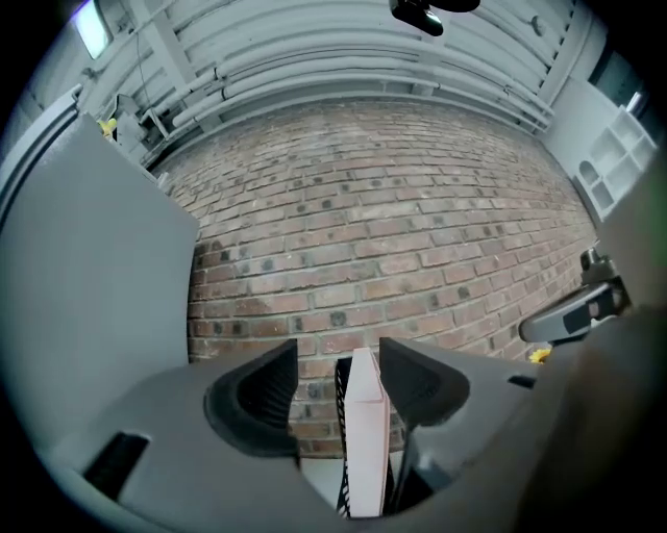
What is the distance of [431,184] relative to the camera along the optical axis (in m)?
0.489

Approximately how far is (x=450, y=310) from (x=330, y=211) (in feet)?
1.481

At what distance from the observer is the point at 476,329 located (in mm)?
335

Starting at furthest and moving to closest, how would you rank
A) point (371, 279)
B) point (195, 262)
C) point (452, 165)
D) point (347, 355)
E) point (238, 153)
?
point (238, 153), point (452, 165), point (195, 262), point (371, 279), point (347, 355)

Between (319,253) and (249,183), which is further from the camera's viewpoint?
(249,183)

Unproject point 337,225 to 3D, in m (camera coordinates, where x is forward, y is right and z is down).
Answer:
(0.462, 0.004, -0.116)

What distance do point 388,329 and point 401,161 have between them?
60.7cm

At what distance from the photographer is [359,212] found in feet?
1.538

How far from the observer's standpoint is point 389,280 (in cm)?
39.9

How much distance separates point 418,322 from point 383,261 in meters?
0.184

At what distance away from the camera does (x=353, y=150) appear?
0.568 m

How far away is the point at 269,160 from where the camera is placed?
0.590 meters

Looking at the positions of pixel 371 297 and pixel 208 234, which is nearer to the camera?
pixel 371 297

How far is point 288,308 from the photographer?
39.6cm

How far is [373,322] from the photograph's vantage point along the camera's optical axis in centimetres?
37.1

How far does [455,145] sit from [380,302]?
888 mm

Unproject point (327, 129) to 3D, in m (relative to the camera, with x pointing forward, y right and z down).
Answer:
(0.639, -0.039, -0.667)

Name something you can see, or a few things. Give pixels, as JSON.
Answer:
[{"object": "mesh holder", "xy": [341, 417]}, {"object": "folder", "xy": [365, 448]}]
